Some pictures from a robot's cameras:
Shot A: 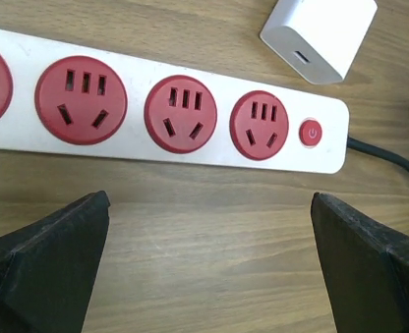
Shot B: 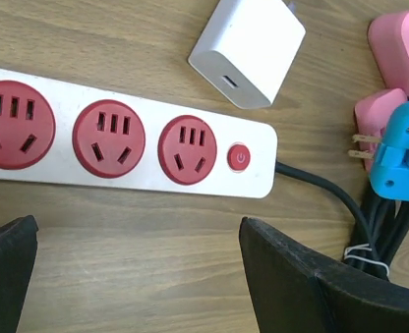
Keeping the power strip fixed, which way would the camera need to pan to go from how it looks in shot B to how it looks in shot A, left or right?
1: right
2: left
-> 2: left
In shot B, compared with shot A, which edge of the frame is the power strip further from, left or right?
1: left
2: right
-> 2: right
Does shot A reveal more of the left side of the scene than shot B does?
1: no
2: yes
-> 2: yes
